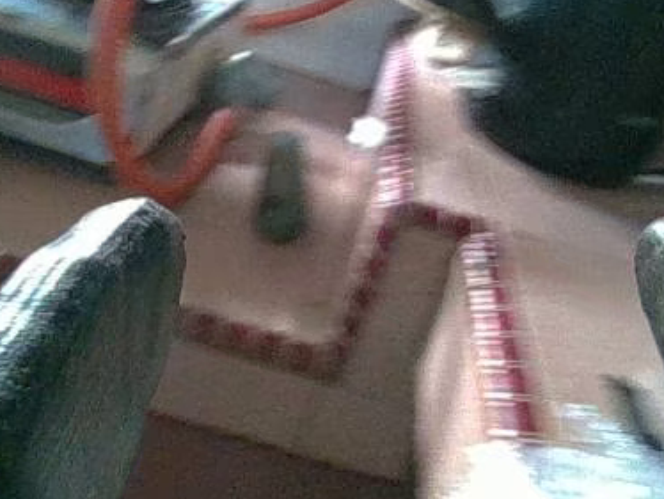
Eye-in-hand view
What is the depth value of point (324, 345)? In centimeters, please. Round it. 42 cm
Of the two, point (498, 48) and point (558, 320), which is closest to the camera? Point (558, 320)
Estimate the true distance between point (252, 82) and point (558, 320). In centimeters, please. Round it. 44 cm
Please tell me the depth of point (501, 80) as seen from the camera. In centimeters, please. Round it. 48 cm
